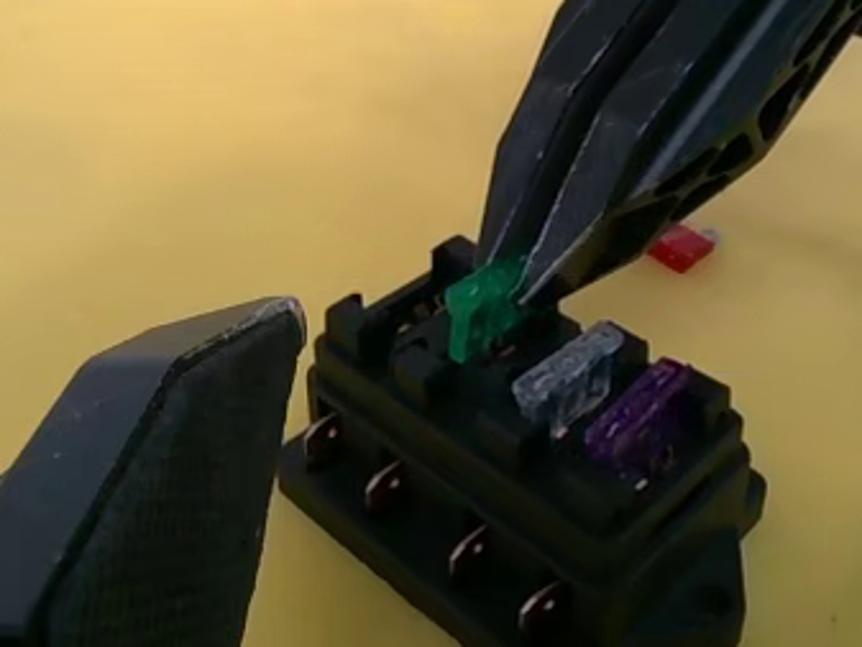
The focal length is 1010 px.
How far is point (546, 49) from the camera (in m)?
0.151
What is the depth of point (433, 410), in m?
0.149
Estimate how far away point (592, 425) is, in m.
0.142
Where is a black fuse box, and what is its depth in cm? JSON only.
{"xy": [500, 525], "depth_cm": 14.5}
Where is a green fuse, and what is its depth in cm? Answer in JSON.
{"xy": [484, 310], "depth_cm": 14.9}
